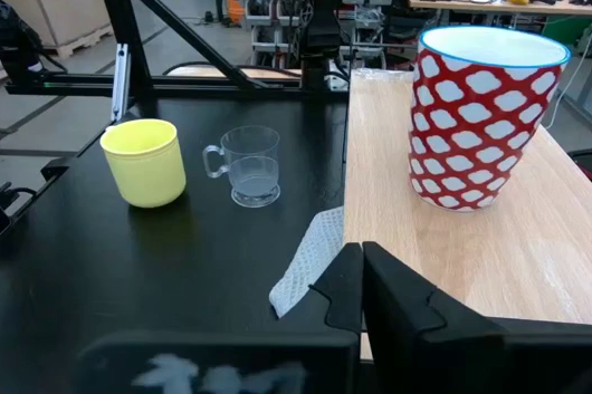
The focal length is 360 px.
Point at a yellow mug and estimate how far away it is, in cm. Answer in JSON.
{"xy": [137, 164], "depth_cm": 41.8}
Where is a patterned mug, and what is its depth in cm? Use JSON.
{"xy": [487, 68], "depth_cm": 18.5}
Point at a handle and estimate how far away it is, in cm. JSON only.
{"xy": [222, 169], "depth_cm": 46.7}
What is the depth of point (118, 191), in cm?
49.7
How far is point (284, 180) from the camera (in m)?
0.527
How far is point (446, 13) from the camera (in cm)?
233.3
